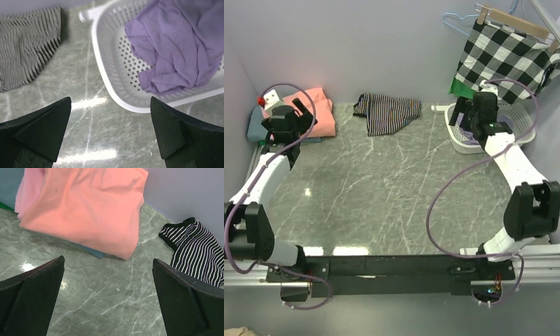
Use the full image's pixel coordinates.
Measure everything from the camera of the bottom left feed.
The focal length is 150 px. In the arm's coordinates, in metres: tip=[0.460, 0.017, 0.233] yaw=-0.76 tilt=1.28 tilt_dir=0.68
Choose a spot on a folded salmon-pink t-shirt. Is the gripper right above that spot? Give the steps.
Folded salmon-pink t-shirt: pixel (87, 199)
Spot straight below the gripper: (74, 284)
Error right in the image ≈ -0.005 m (as if seen from straight overhead; perspective puts the point's pixel right of the landing spot)
Error up in the image ≈ 0.152 m
Image right, in the arm's axes = (cos(yaw), sin(yaw)) = (cos(-0.76), sin(-0.76)) = (0.725, -0.689)
Image up, in the arm's axes = (-sin(yaw), cos(yaw)) = (0.689, 0.725)
Move = error right × image right + error up × image up = -0.005 × (0.725, -0.689) + 0.152 × (0.689, 0.725) = (0.101, 0.114) m
Goal = tip + move = (0.460, 0.017) + (0.101, 0.114) = (0.561, 0.131) m
Distance to move = √(0.101² + 0.114²) = 0.152 m
Lined up (within 0.02 m)? 0.152 ≥ 0.02, so no
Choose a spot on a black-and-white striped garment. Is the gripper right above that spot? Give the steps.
Black-and-white striped garment: pixel (203, 254)
Spot straight below the gripper: (74, 284)
Error right in the image ≈ 0.363 m
Error up in the image ≈ 0.101 m
Image right, in the arm's axes = (cos(yaw), sin(yaw)) = (cos(-0.76), sin(-0.76)) = (0.725, -0.689)
Image up, in the arm's axes = (-sin(yaw), cos(yaw)) = (0.689, 0.725)
Move = error right × image right + error up × image up = 0.363 × (0.725, -0.689) + 0.101 × (0.689, 0.725) = (0.333, -0.177) m
Goal = tip + move = (0.460, 0.017) + (0.333, -0.177) = (0.793, -0.160) m
Distance to move = √(0.333² + (-0.177)²) = 0.377 m
Lined up (within 0.02 m)? 0.377 ≥ 0.02, so no
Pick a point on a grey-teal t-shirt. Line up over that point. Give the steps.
Grey-teal t-shirt: pixel (3, 175)
Spot straight below the gripper: (74, 284)
Error right in the image ≈ -0.164 m
Error up in the image ≈ 0.187 m
Image right, in the arm's axes = (cos(yaw), sin(yaw)) = (cos(-0.76), sin(-0.76)) = (0.725, -0.689)
Image up, in the arm's axes = (-sin(yaw), cos(yaw)) = (0.689, 0.725)
Move = error right × image right + error up × image up = -0.164 × (0.725, -0.689) + 0.187 × (0.689, 0.725) = (0.010, 0.249) m
Goal = tip + move = (0.460, 0.017) + (0.010, 0.249) = (0.470, 0.266) m
Distance to move = √(0.010² + 0.249²) = 0.249 m
Lined up already (within 0.02 m)? 0.249 ≥ 0.02, so no
